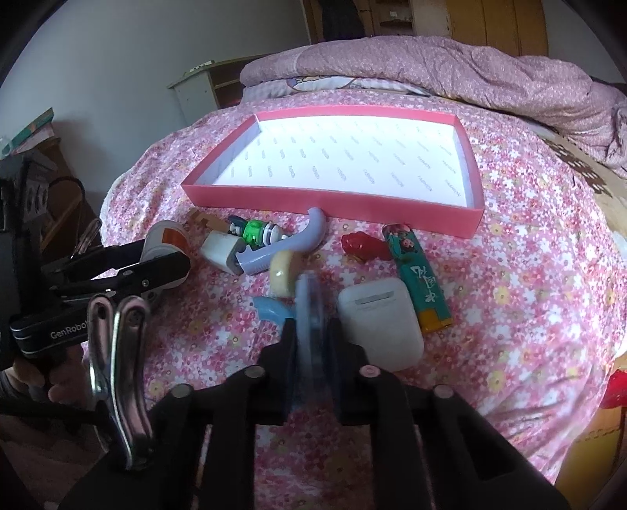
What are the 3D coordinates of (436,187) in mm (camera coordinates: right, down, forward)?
(110, -69, 190)

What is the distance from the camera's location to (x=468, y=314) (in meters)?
0.13

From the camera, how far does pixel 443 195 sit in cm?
18.4

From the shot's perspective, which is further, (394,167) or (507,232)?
(394,167)

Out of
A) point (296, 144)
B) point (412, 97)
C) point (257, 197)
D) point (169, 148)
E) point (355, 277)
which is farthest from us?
point (412, 97)

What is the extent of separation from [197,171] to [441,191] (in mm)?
256

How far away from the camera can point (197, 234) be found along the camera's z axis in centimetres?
22.1

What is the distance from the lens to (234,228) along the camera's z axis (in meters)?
0.19

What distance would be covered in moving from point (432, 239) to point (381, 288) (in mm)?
67

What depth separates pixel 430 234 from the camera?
0.17m

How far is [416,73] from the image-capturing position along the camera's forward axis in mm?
512

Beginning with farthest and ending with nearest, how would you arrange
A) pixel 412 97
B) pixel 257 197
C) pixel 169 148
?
1. pixel 412 97
2. pixel 169 148
3. pixel 257 197

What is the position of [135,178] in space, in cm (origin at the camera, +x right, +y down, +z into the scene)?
(-31.8, -15.2, 32.3)

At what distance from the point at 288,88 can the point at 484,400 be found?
97.7cm

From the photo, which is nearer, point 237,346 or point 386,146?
point 237,346

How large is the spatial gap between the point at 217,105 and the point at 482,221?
62.05 inches

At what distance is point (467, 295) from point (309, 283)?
0.10m

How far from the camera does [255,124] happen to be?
0.31 m

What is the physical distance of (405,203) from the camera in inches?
5.98

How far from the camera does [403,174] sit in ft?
0.68

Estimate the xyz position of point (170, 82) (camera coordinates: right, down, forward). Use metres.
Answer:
(-0.975, -1.233, 1.066)

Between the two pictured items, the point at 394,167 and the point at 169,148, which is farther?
the point at 169,148

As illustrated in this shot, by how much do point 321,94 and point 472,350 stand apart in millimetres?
600
